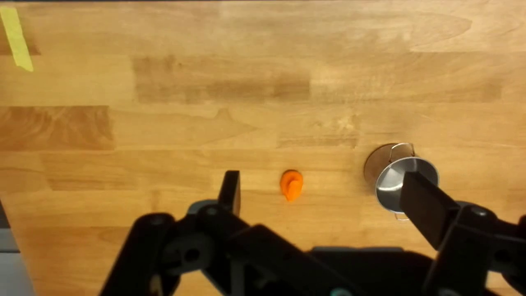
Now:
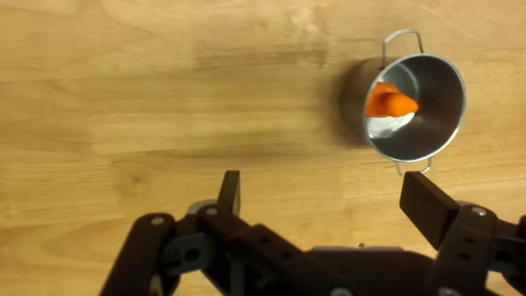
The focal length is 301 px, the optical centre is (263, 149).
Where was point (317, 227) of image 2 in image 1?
[343, 240]
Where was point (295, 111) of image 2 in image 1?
[334, 171]
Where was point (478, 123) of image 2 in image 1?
[457, 184]
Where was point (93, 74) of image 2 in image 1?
[218, 147]
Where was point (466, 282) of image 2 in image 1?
on the gripper
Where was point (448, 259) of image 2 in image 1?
on the gripper
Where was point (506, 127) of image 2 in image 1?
[478, 187]
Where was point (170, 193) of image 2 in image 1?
[253, 213]
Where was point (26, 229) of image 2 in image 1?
hidden
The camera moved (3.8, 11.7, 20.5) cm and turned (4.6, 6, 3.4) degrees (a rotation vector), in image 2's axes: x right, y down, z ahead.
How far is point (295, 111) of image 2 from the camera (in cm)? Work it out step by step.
In image 1: (334, 171)
Lens distortion: small
With the camera's turn undone = (334, 171) rotated by (-4.6, -6, -3.4) degrees = (304, 192)
Disparity in y = 192 − 111 = 81 px
Pixels from centre = 192 − 149 = 43 px
Depth = (focal length × move down − pixels from centre × move ahead) ÷ disparity = (301 × 11.7 − 43 × 20.5) ÷ 81 = (3521.7 − 881.5) ÷ 81 = 2640.2 ÷ 81 = 32.6 cm
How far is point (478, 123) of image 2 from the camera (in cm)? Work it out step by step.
In image 1: (457, 184)
Lens distortion: small
With the camera's turn undone = (457, 184) rotated by (-4.6, -6, -3.4) degrees = (419, 196)
Disparity in y = 196 − 123 = 73 px
Pixels from centre = 196 − 149 = 47 px
Depth = (focal length × move down − pixels from centre × move ahead) ÷ disparity = (301 × 11.7 − 47 × 20.5) ÷ 73 = (3521.7 − 963.5) ÷ 73 = 2558.2 ÷ 73 = 35.0 cm
